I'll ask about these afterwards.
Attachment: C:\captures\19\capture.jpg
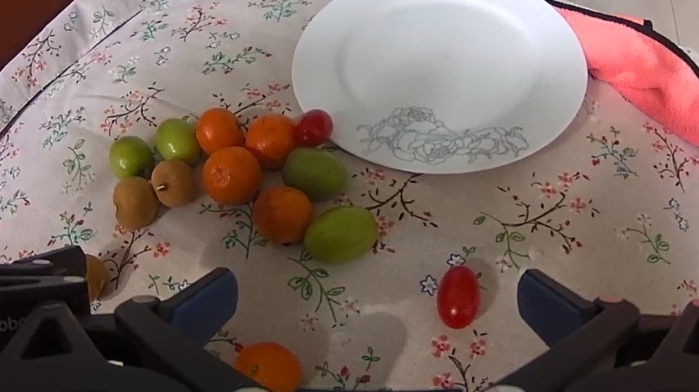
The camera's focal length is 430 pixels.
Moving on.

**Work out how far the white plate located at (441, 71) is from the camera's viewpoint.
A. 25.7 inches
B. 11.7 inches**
B

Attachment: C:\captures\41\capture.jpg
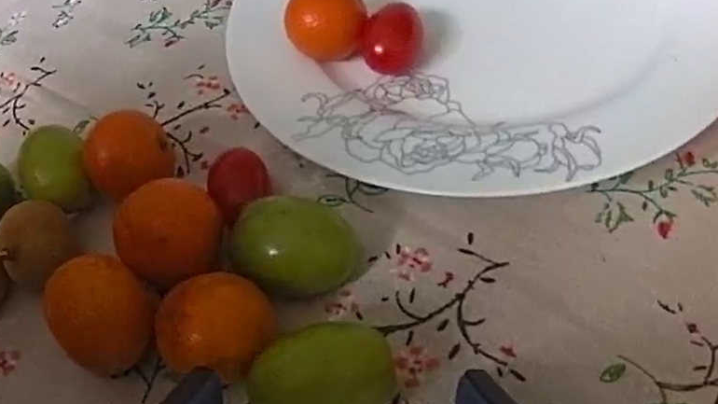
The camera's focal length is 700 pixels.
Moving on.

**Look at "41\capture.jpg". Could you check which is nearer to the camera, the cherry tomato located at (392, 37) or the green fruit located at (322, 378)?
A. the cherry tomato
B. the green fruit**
B

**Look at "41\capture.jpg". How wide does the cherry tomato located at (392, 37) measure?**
0.8 inches

